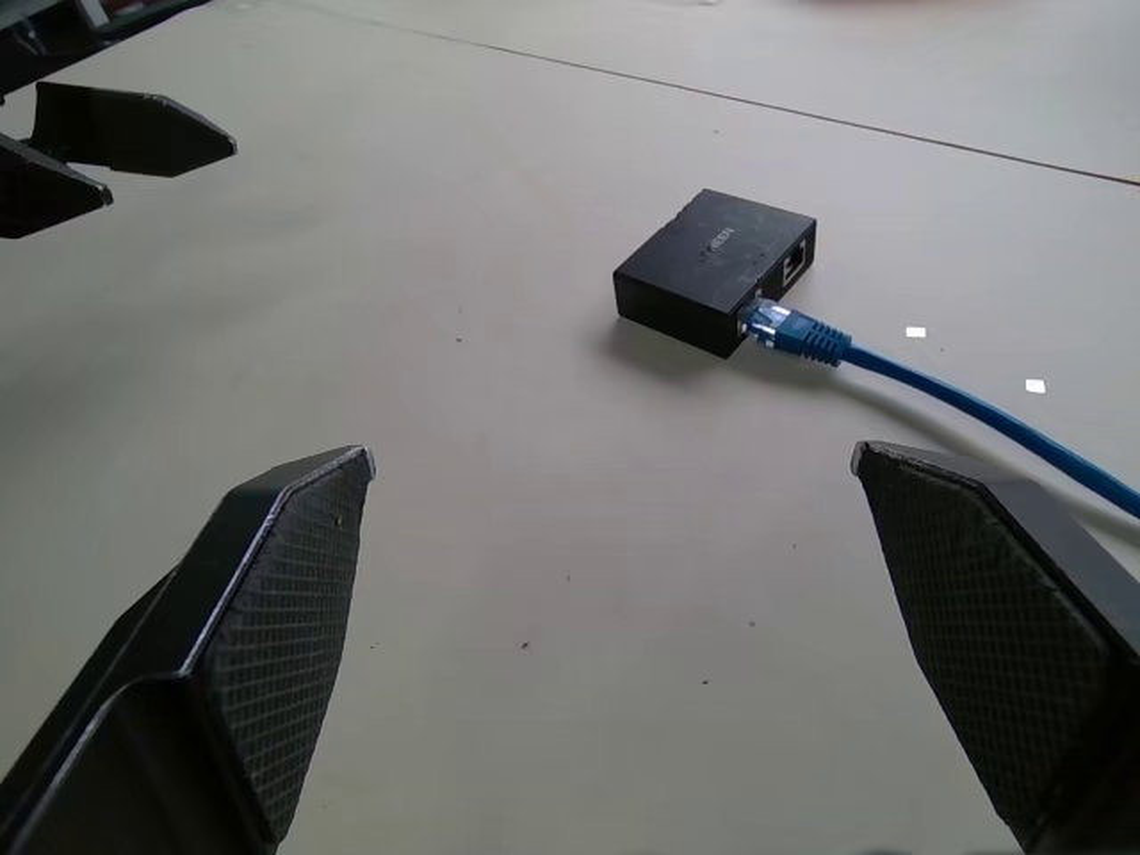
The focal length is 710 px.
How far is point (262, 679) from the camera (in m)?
0.065
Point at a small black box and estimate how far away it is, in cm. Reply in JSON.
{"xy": [725, 250], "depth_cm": 23.3}
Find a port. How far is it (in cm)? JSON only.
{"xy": [793, 262], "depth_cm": 23.4}
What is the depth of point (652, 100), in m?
0.351
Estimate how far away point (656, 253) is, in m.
0.239
